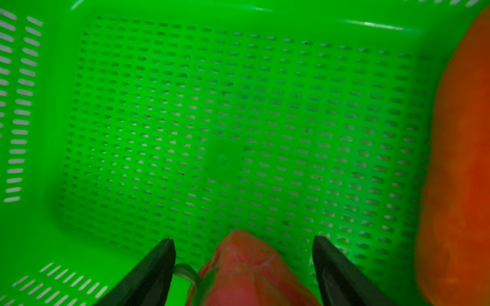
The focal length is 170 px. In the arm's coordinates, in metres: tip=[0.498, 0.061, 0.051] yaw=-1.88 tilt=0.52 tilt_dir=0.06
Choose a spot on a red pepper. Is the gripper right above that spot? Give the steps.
Red pepper: at (247, 275)
Spot straight below the gripper: (240, 245)
Gap right in the image ≈ 0.007 m
Gap up in the image ≈ -0.003 m
Image right, in the arm's axes = (cos(yaw), sin(yaw)) = (cos(-1.88), sin(-1.88)) = (-0.304, -0.953)
Image up, in the arm's axes = (-sin(yaw), cos(yaw)) = (0.953, -0.304)
Move = gap right · image right + gap up · image up = 0.007 · (-0.304, -0.953) + (-0.003) · (0.953, -0.304) = (-0.005, -0.006) m
New position = tip + move = (0.498, 0.061) + (-0.005, -0.006) = (0.493, 0.055) m
Length of the move = √((-0.005)² + (-0.006)²) = 0.008 m
Lined up (within 0.02 m)? 0.008 < 0.02, so yes
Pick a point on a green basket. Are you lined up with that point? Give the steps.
Green basket: at (191, 119)
Spot straight below the gripper: (240, 245)
Gap right in the image ≈ -0.042 m
Gap up in the image ≈ 0.070 m
Image right, in the arm's axes = (cos(yaw), sin(yaw)) = (cos(-1.88), sin(-1.88)) = (-0.304, -0.953)
Image up, in the arm's axes = (-sin(yaw), cos(yaw)) = (0.953, -0.304)
Move = gap right · image right + gap up · image up = -0.042 · (-0.304, -0.953) + 0.070 · (0.953, -0.304) = (0.079, 0.019) m
New position = tip + move = (0.498, 0.061) + (0.079, 0.019) = (0.577, 0.080) m
Length of the move = √(0.079² + 0.019²) = 0.081 m
Lined up (within 0.02 m)? 0.081 ≥ 0.02, so no
